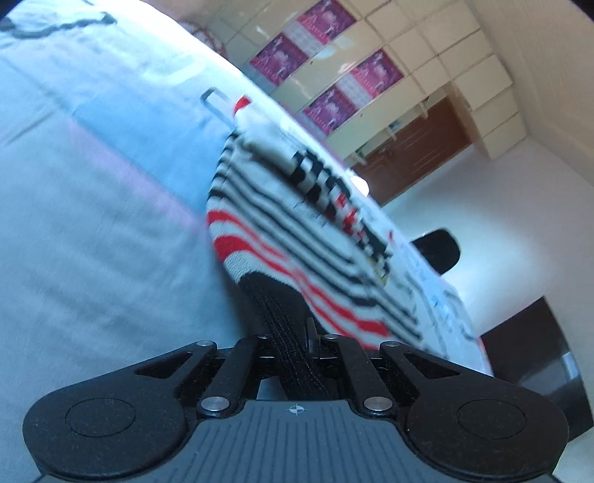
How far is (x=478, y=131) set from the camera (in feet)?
8.89

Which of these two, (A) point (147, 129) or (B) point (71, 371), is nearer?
(B) point (71, 371)

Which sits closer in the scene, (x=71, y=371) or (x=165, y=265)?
(x=71, y=371)

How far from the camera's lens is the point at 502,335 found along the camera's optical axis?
1.80 m

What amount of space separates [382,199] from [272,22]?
2.92 m

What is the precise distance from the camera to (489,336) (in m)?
1.89

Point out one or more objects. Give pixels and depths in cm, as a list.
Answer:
- bed [93,223]: 11.7 cm

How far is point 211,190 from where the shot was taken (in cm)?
21.1

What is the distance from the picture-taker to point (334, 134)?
282.3cm

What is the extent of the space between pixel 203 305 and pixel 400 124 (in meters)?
3.73

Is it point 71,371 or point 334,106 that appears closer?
point 71,371

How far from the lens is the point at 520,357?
1582 mm

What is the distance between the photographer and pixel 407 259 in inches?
29.53

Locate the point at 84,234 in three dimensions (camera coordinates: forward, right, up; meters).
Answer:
(0.110, -0.107, 0.012)

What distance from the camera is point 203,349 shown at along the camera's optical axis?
0.284 feet

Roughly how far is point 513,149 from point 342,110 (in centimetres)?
249.7

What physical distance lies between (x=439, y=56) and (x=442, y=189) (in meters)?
1.90

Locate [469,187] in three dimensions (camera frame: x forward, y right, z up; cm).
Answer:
(312.2, 230.4, 94.7)
